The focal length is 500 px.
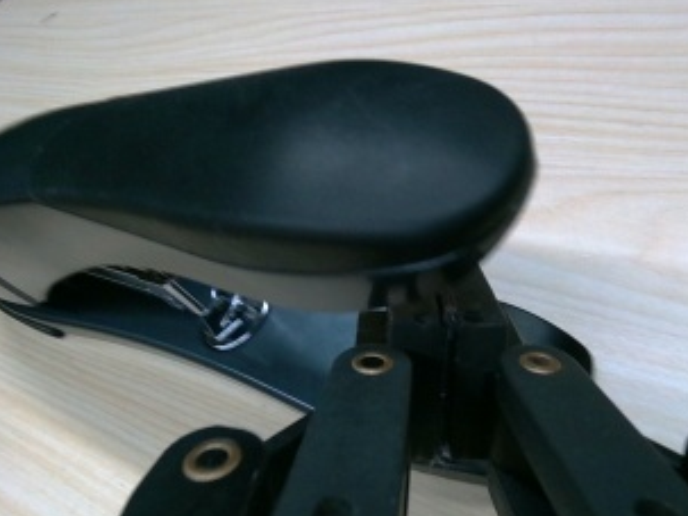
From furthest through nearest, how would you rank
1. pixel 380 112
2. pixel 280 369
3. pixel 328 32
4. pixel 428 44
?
1. pixel 328 32
2. pixel 428 44
3. pixel 280 369
4. pixel 380 112

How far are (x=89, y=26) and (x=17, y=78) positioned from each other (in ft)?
0.209

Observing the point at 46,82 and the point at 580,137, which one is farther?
the point at 46,82

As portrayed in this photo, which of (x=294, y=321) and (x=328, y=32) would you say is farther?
(x=328, y=32)

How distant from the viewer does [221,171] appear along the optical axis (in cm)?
6.8

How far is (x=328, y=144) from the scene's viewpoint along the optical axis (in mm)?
64

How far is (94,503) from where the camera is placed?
16.3cm

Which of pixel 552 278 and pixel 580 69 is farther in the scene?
pixel 580 69

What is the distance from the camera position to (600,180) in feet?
0.536

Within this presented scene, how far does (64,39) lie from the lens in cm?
38.2

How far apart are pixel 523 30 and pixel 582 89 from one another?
0.164 ft

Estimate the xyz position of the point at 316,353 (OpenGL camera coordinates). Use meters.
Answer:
(-0.007, -0.027, -0.139)

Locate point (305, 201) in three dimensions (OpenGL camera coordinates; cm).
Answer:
(-0.5, 0.7, -6.2)

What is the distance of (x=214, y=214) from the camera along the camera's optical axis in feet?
0.216

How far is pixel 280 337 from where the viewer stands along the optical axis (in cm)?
15.4

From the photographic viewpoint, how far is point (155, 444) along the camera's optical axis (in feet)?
0.548

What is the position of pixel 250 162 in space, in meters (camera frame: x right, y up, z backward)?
(-0.012, 0.013, -0.066)

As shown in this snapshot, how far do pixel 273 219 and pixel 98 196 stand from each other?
0.105ft

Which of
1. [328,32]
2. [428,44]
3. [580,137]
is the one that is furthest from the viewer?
[328,32]

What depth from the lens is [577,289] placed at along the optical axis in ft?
0.478

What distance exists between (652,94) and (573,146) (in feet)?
0.125

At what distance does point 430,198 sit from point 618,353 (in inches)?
4.09

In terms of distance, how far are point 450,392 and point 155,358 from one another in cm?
14.0
